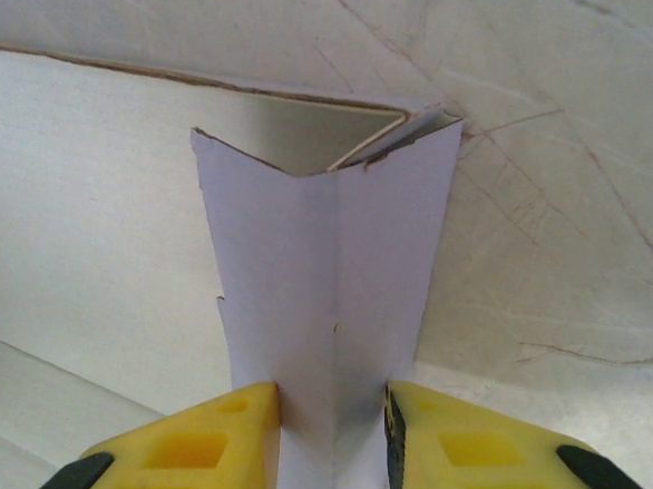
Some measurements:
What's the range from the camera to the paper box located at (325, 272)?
Its depth is about 6.7 centimetres.

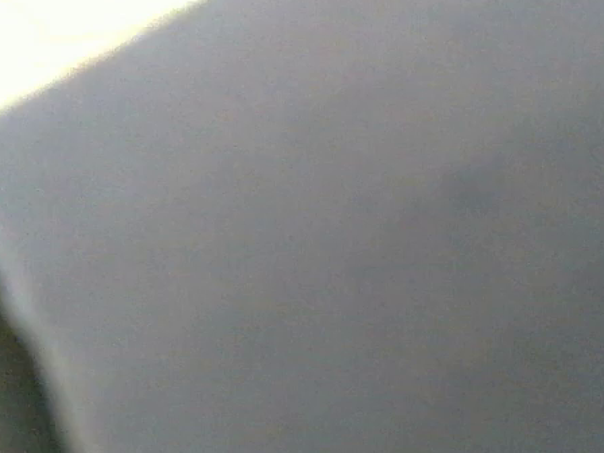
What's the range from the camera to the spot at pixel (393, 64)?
Its depth is about 18.9 centimetres.

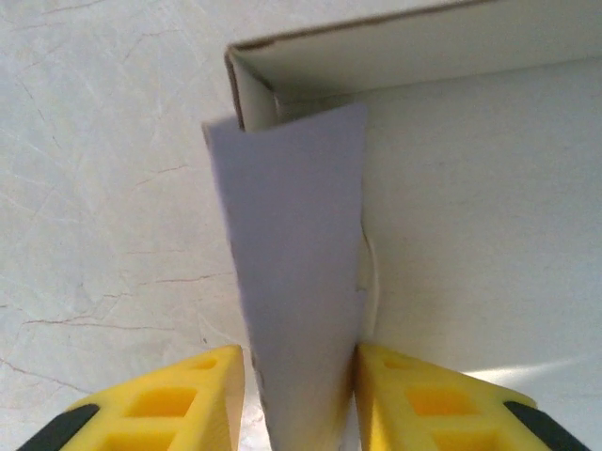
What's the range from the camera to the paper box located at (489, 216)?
Its depth is about 10.7 centimetres.

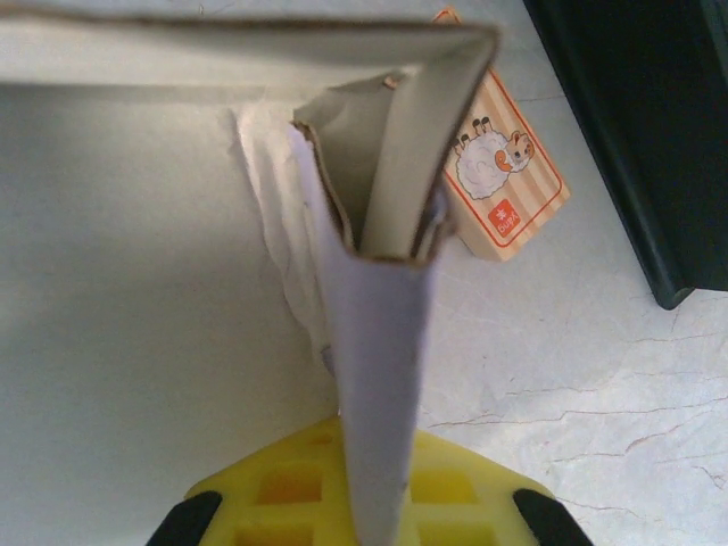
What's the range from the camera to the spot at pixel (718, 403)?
Its depth is about 17.4 centimetres.

